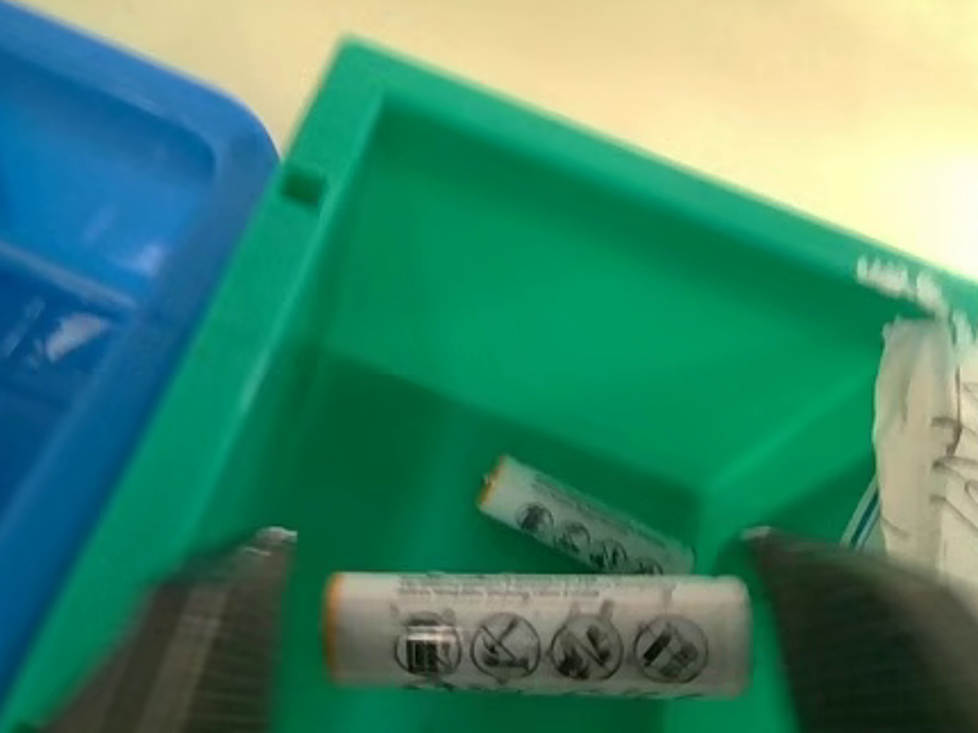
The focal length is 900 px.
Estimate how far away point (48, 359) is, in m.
0.192
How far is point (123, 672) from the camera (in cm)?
6.8
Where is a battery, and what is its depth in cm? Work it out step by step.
Pixel: (493, 632)
Edge pixels: (325, 629), (747, 638)
Apparent size = √((747 − 325)² + (638 − 629)²) = 422 px
True size ≈ 5.0 cm
Depth = focal length × true size ÷ apparent size = 900 × 5.0 ÷ 422 = 10.7 cm
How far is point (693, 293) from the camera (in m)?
0.159
